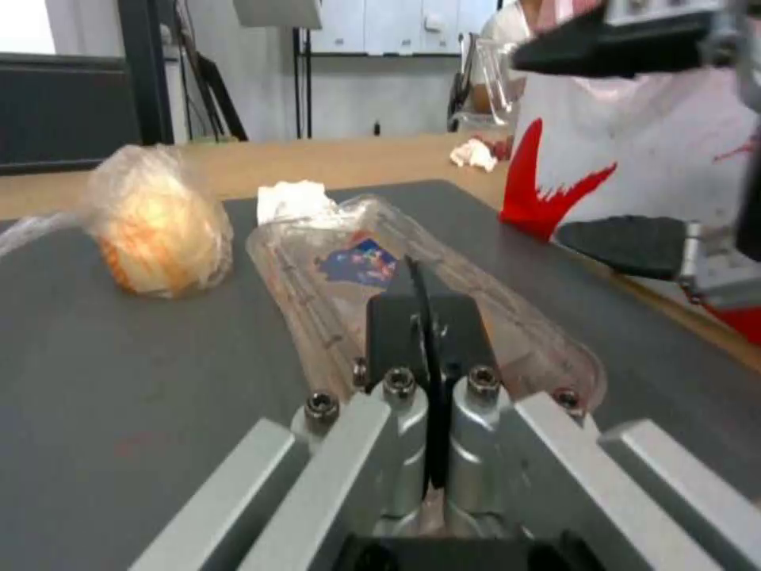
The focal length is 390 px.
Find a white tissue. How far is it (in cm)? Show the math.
Location: (474, 153)
Endpoints: (453, 150), (493, 157)
Apparent size = √((493 − 453)² + (157 − 150)²) = 41 px
Physical size ≈ 6.3 cm
Distance from the camera = focal length × physical size / apparent size = 390 × 6.3 / 41 = 59.9 cm
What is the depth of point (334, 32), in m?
2.526
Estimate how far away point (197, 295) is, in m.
0.258
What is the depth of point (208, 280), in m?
0.271
